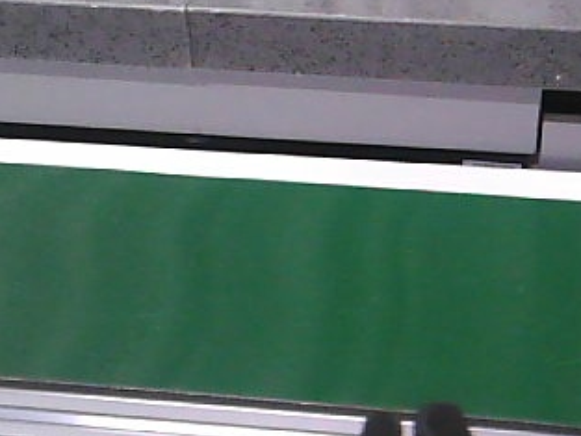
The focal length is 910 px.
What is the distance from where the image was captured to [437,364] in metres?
0.29

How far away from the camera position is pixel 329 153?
60.9cm

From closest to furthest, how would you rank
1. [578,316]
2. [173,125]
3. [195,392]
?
1. [195,392]
2. [578,316]
3. [173,125]

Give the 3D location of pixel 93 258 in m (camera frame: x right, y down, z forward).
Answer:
(-0.075, 0.016, 0.364)

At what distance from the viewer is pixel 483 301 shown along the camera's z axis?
12.80 inches

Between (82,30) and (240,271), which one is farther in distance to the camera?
(82,30)

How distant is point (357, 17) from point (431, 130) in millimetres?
89

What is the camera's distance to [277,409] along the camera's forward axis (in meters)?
0.28

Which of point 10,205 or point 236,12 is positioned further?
point 236,12

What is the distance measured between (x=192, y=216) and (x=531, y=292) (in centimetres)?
14.7

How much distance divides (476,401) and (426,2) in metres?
0.36

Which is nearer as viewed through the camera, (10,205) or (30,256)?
(30,256)

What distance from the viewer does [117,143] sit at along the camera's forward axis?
63.4 cm

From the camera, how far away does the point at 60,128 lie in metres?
0.64

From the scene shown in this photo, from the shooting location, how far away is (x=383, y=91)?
1.895ft

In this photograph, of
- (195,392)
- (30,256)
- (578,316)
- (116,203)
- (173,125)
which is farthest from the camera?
(173,125)

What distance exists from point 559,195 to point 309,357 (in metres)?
0.30

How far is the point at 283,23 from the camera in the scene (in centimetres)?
55.8

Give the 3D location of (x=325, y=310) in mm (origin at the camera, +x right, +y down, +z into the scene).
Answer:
(13, 33, 326)

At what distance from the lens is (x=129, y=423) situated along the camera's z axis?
0.971 feet

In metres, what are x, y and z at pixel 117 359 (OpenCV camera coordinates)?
(-0.056, 0.046, 0.308)

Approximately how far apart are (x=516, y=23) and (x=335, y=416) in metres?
0.33

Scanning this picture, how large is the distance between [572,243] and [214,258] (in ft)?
0.47
